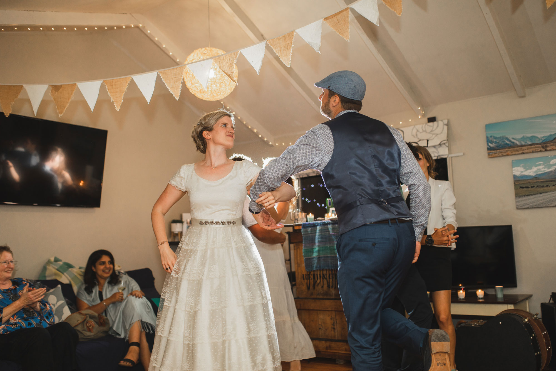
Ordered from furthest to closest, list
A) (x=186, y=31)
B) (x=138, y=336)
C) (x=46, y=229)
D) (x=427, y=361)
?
(x=186, y=31)
(x=46, y=229)
(x=138, y=336)
(x=427, y=361)

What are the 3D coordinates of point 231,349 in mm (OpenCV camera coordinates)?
(-205, 726, 1791)

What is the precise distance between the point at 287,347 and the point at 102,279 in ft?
6.58

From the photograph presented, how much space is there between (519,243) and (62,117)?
5.27m

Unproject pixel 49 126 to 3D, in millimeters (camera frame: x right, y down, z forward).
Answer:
(-2469, -636, 4363)

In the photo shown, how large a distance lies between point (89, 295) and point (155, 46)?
3.33m

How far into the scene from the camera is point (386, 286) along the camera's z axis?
1.88 metres

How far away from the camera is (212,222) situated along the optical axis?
2088 mm

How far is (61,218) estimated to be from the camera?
4504 millimetres

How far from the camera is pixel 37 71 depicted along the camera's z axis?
14.5ft

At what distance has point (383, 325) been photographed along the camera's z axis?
1.89 meters

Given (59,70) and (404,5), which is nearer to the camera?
(404,5)

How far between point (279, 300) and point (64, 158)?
9.78ft

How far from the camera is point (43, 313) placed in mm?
3131

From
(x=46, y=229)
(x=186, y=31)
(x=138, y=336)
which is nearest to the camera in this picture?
(x=138, y=336)

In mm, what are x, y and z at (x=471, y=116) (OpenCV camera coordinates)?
(2312, -827, 4824)

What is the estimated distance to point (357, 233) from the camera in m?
1.76

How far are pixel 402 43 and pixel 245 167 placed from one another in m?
2.89

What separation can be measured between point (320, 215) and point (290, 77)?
1997 mm

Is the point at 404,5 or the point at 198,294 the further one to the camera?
the point at 404,5

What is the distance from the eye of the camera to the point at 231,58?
3168 mm

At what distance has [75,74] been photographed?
15.7ft

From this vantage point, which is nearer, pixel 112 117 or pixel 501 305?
pixel 501 305
